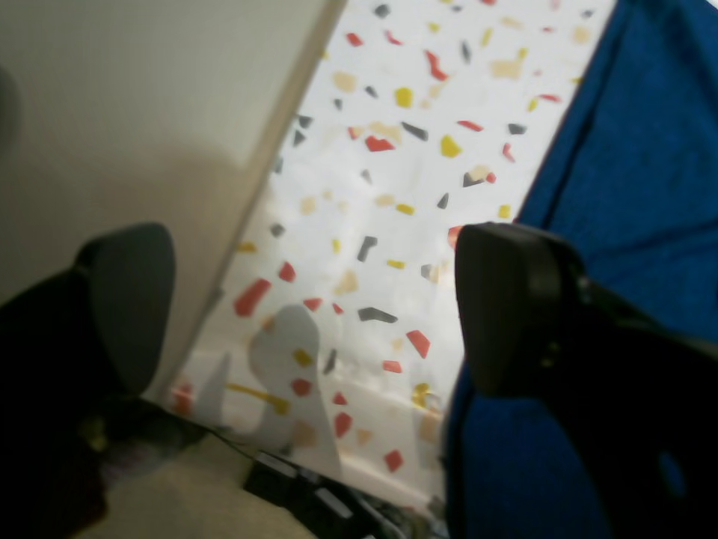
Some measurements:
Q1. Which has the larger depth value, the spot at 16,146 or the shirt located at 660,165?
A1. shirt located at 660,165

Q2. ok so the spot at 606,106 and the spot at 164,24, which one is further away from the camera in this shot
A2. spot at 606,106

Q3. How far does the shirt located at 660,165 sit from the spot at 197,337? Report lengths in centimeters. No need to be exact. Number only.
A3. 27

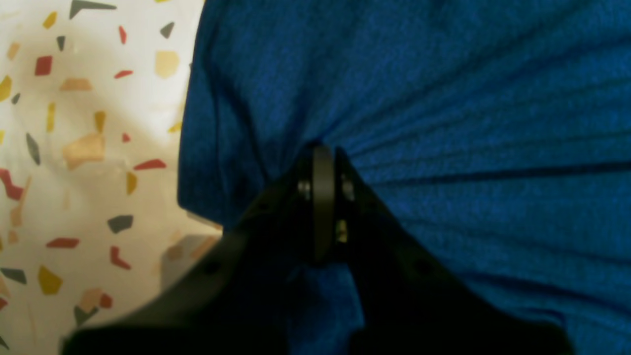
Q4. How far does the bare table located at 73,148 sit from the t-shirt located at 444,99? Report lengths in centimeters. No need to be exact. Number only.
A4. 16

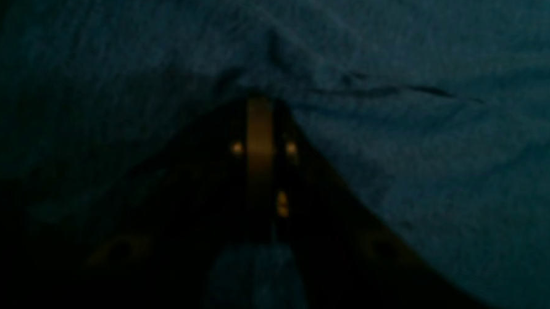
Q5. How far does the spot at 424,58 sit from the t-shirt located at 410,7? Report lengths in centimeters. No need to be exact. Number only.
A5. 2

